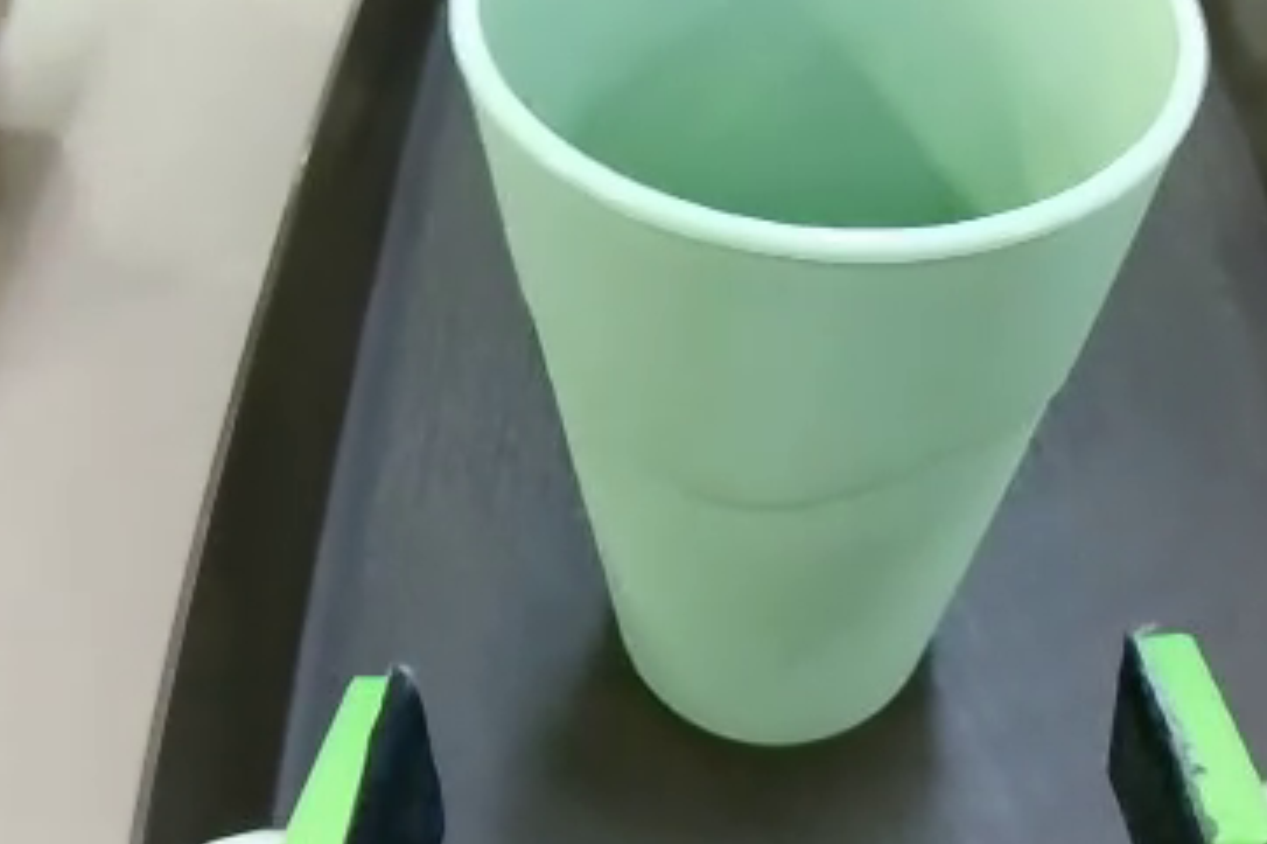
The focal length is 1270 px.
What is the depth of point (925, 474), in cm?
15.4
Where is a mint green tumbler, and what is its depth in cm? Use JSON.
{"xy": [838, 78], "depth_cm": 19.9}
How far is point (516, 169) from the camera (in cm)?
13.2
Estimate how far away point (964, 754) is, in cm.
24.3
